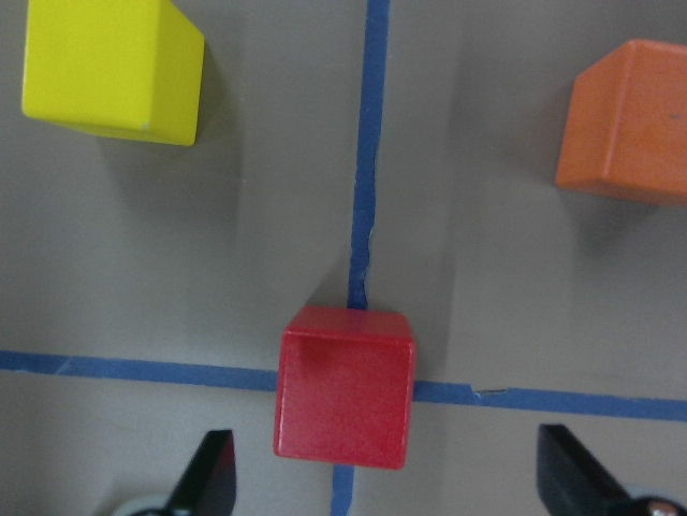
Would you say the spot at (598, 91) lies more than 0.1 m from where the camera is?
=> Yep.
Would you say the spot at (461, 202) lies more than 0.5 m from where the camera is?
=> Nope.
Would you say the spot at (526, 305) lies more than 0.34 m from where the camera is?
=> Nope.
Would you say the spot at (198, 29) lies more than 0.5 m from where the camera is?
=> Nope.
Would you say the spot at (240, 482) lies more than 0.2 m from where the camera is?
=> Yep.
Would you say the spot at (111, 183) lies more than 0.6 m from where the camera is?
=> Nope.
